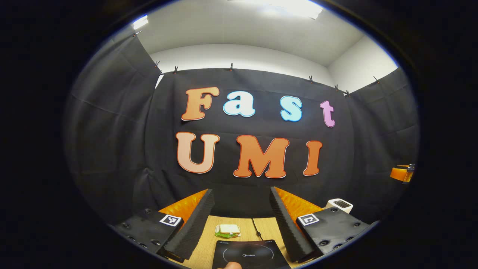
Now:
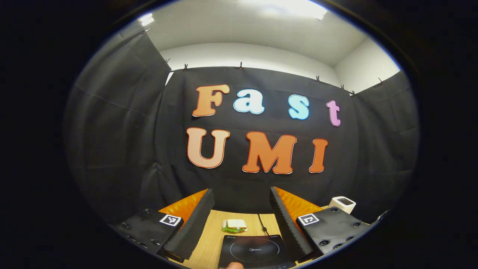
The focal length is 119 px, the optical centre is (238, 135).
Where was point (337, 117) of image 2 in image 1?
[331, 118]
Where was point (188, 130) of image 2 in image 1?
[177, 134]
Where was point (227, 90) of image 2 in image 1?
[216, 93]
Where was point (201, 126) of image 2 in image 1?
[191, 130]
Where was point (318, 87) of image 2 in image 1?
[311, 88]
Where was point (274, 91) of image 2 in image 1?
[265, 92]
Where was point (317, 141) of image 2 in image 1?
[311, 143]
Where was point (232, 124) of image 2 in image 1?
[222, 127]
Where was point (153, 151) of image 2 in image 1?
[143, 156]
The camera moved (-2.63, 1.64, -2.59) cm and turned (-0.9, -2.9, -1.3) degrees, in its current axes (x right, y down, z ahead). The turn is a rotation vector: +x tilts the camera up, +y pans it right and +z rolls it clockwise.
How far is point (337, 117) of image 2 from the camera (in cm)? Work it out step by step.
In image 1: (331, 118)
Lens distortion: too large to triangulate
Estimated depth ≈ 76.1 cm
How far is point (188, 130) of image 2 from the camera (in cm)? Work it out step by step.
In image 1: (177, 134)
Lens distortion: too large to triangulate
Estimated depth ≈ 83.8 cm
